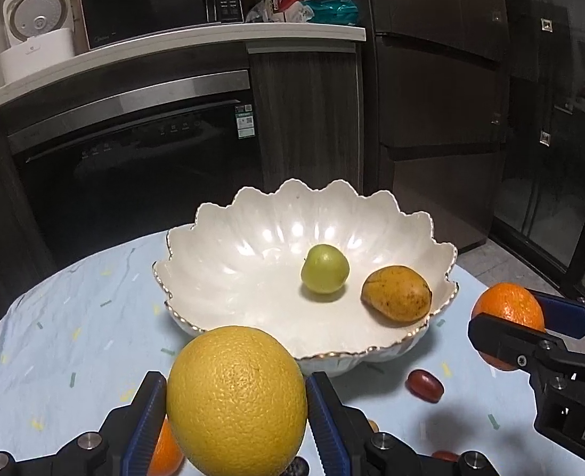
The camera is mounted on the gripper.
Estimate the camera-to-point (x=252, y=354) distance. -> Looks like 10.3 cm.
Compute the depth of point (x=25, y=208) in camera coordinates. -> Close to 58.7 cm.
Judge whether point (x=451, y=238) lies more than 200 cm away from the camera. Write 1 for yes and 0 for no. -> 0
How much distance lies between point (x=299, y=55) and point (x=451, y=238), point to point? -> I get 86.2 cm.
